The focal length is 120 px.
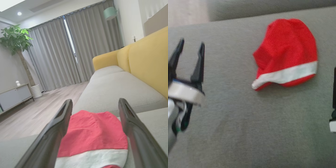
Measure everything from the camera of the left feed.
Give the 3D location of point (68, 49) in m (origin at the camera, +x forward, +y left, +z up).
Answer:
(3.750, 0.482, 1.084)

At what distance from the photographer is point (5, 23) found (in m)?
3.37

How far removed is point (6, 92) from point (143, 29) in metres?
2.67

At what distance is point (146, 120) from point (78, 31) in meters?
3.67

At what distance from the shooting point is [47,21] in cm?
368.8

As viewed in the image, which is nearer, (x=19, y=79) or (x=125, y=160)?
(x=125, y=160)

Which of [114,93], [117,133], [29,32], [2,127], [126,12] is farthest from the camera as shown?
[29,32]

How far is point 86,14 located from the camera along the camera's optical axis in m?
3.45

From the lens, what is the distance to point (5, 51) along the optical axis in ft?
10.25

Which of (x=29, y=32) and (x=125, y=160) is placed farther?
(x=29, y=32)

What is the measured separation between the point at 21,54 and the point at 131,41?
2.81 m

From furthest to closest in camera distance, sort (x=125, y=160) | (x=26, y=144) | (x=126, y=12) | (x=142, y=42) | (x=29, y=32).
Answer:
(x=29, y=32)
(x=126, y=12)
(x=142, y=42)
(x=26, y=144)
(x=125, y=160)

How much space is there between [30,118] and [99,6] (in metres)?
3.36

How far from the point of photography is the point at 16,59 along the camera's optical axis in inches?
133.58

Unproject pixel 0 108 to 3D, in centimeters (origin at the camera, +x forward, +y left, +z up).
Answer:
(220.8, 153.7, -46.4)

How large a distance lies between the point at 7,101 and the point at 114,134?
2.60 meters

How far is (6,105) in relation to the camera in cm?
230.0

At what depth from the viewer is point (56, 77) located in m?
4.01

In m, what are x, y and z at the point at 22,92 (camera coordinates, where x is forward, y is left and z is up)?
(2.805, 1.429, -0.205)

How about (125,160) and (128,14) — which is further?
(128,14)

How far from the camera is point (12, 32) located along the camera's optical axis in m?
2.99

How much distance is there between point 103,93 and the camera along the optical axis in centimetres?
79.2

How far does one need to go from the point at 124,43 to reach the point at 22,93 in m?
2.89
